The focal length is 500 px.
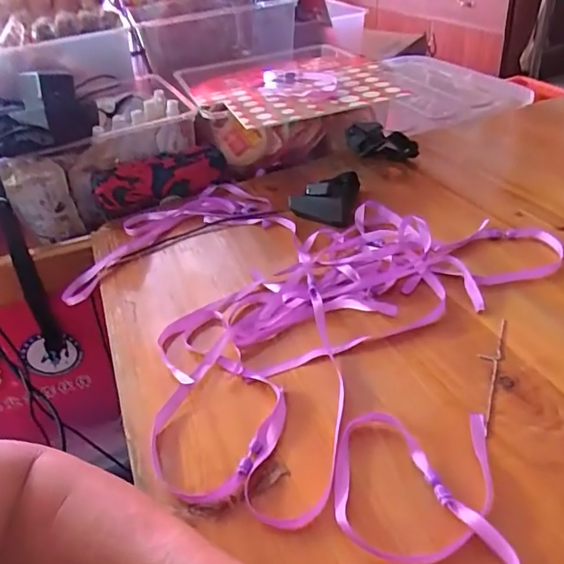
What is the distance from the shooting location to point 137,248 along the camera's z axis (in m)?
0.599

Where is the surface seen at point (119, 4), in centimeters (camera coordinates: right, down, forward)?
(-39.7, -67.6, 121.0)

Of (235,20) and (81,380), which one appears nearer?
(81,380)

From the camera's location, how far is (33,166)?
2.147ft

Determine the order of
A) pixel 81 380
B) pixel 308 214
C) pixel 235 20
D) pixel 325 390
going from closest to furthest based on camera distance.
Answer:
pixel 325 390 → pixel 308 214 → pixel 81 380 → pixel 235 20

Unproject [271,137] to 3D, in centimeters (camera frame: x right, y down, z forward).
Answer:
(-1.5, -21.7, 74.3)

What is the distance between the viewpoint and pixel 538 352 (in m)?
0.390

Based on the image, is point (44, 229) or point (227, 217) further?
point (44, 229)

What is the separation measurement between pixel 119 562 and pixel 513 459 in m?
0.246

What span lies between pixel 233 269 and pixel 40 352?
41.3cm

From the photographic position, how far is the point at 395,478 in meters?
0.323

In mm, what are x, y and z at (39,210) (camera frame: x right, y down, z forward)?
(-336, -99, 689)

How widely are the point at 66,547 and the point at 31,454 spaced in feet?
0.215

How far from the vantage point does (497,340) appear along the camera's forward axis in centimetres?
40.5

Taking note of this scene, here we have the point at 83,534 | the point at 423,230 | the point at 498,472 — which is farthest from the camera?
the point at 423,230

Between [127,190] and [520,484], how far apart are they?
55.7 cm

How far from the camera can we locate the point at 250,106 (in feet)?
2.270

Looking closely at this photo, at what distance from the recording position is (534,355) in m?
0.387

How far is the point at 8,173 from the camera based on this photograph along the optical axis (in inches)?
25.83

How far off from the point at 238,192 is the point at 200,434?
0.391 metres

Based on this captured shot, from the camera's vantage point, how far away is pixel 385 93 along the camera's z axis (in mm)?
676

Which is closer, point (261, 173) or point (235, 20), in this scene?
point (261, 173)

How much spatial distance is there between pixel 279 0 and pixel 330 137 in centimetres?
36.6
